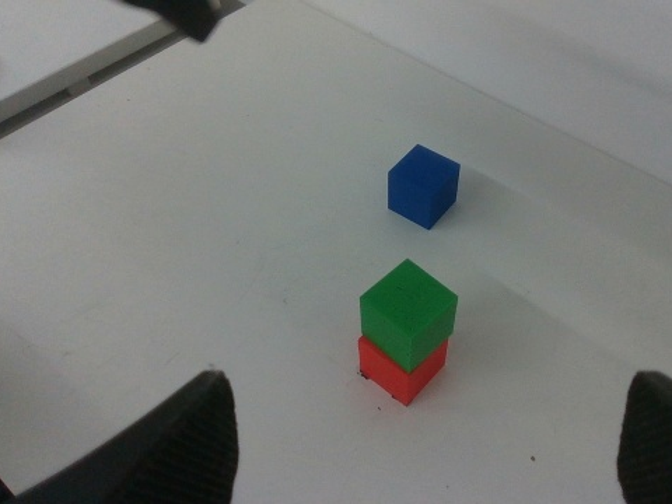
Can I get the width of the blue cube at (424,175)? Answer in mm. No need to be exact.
69 millimetres.
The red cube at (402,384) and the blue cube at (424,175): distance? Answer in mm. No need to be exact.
200 millimetres.
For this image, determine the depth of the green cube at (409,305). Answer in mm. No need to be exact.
434 millimetres.
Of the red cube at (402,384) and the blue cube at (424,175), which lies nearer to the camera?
The red cube.
